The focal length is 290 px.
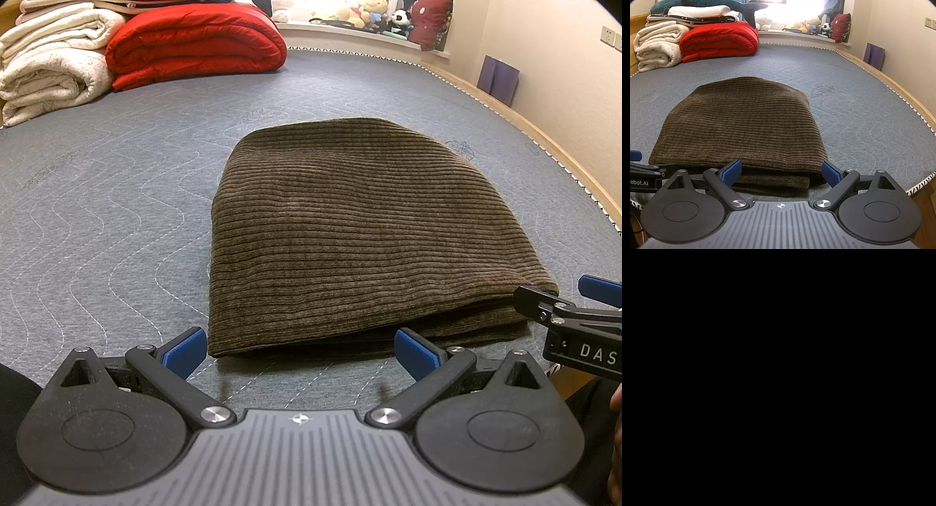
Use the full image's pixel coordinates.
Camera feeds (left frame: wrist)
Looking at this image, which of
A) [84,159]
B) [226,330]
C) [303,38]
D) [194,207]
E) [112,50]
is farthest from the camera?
[303,38]

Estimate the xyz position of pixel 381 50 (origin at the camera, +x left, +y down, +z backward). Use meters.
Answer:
(-0.448, -1.172, -1.268)

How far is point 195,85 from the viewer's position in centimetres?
72.9

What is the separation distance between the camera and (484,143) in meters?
0.650

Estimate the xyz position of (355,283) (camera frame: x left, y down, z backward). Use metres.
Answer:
(-0.043, 0.015, -0.227)

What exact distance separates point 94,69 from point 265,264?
994mm

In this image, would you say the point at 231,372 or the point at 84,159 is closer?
the point at 231,372

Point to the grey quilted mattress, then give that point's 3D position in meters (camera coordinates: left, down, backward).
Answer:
[117,202], at (0.262, -0.088, -0.358)

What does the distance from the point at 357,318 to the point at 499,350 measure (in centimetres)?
16.5

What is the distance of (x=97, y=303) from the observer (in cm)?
25.3

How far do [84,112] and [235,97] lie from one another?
0.497m

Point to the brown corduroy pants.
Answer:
(357,233)

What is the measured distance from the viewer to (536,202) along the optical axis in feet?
1.507

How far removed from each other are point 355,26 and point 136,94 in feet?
4.204

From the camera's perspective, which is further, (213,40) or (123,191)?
(213,40)

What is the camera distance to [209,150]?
46.2 cm

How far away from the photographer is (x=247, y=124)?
0.548m

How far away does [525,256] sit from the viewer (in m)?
0.254

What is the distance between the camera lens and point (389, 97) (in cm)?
78.7
